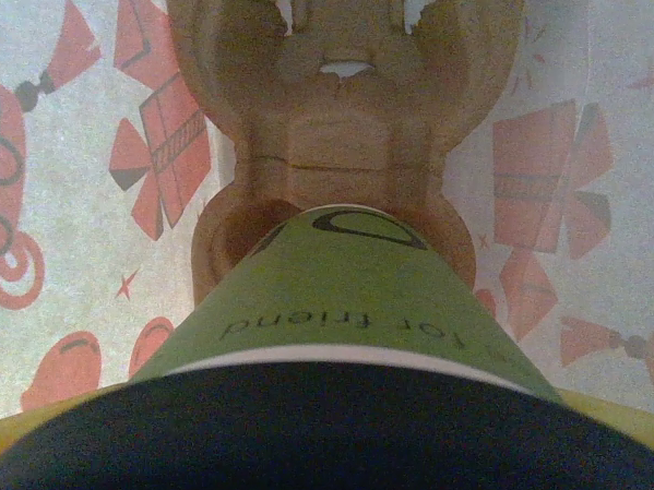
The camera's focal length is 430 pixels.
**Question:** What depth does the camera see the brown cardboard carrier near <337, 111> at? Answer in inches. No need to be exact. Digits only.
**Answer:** 6

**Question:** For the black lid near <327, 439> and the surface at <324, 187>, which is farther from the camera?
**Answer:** surface at <324, 187>

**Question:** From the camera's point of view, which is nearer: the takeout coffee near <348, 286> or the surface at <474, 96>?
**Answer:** takeout coffee near <348, 286>

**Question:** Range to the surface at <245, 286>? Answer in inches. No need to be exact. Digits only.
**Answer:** 3

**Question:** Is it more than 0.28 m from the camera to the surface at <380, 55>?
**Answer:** No.

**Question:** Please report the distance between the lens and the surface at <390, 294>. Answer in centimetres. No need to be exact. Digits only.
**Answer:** 7

